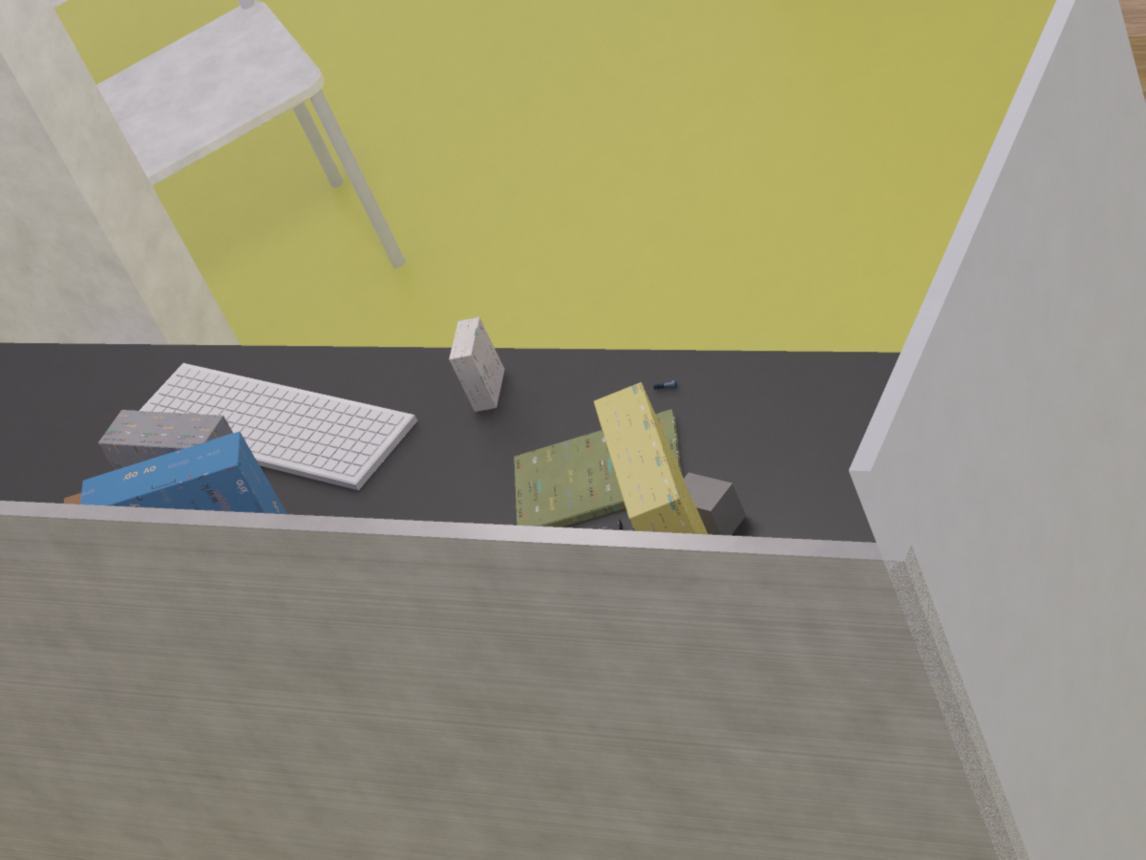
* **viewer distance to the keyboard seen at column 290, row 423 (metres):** 3.62
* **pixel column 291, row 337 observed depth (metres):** 5.43
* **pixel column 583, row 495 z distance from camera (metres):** 3.32
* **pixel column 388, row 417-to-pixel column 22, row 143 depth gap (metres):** 1.01
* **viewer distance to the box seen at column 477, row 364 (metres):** 3.48
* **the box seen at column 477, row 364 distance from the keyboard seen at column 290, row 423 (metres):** 0.29
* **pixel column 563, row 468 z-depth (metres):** 3.37
